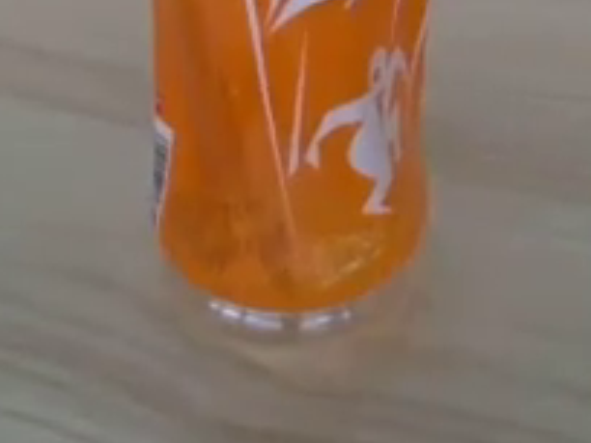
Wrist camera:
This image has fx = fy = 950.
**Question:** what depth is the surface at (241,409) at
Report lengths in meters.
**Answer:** Roughly 0.236 m from the viewpoint.

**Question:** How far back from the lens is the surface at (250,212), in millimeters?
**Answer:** I'd estimate 210 mm.

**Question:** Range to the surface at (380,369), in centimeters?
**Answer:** Maybe 24.7 cm.

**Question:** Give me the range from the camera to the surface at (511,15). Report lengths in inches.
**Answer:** About 15.0 in from the camera.

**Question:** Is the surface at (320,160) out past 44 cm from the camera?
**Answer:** no

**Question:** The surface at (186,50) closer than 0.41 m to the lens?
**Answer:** yes

